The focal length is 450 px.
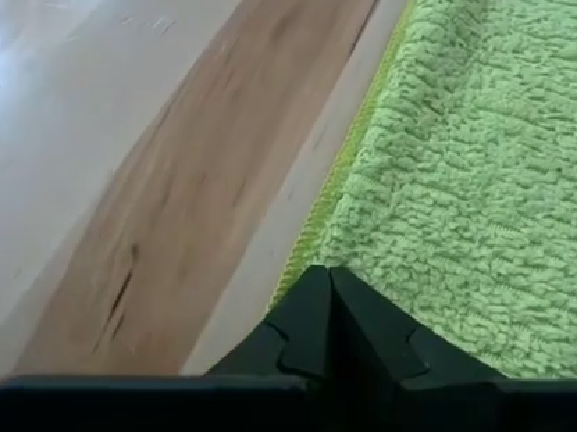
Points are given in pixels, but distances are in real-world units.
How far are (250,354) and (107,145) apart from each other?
0.092m

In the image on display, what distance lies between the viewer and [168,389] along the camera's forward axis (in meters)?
0.034

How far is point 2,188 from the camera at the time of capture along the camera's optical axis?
0.124m

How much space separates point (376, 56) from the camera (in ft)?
0.498

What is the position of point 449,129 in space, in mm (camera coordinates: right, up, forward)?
(47, 25, 130)

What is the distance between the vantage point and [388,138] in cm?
12.5

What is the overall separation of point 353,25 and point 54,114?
0.103 metres

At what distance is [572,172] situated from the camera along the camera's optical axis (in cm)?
12.4

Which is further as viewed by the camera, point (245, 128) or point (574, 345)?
point (245, 128)

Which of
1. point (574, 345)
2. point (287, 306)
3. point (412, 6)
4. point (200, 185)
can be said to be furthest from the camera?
point (412, 6)

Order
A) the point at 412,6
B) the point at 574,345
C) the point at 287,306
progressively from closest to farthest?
the point at 287,306 < the point at 574,345 < the point at 412,6

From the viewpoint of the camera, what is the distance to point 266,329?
72 millimetres

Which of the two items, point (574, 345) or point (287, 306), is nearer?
point (287, 306)

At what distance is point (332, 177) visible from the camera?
12.8 centimetres

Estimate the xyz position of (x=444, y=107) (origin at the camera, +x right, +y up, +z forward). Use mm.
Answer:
(46, 32, 133)

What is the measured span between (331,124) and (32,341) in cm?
9.9

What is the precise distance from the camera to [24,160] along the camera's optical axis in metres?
0.128

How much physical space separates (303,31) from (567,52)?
8.6 cm

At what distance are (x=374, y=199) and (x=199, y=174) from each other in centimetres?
5.0

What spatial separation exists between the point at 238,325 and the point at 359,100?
0.080 metres

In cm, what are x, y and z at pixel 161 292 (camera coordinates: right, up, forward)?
(-3.2, -1.9, 11.4)

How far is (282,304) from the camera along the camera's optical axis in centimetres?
8.1

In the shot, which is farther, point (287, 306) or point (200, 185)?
point (200, 185)
